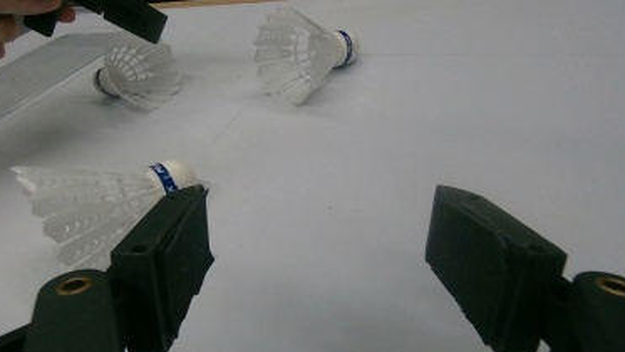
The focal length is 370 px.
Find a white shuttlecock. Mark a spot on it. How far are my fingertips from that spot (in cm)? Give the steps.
Where the fingertips would meet: pixel (318, 222), depth ~ 11.2 cm
White shuttlecock: pixel (300, 51), depth ~ 25.5 cm
Ahead = object depth - fingertip depth = 25.5 - 11.2 = 14.3 cm
Right of the fingertips ~ -0.1 cm
Down from the fingertips ~ -11.2 cm
Distance = sqrt(ahead**2 + right**2 + down**2) = sqrt(14.3**2 + (-0.1)**2 + (-11.2)**2) = 18.2 cm
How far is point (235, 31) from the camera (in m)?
0.399
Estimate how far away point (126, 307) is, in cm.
6.7
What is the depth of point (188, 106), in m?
0.289
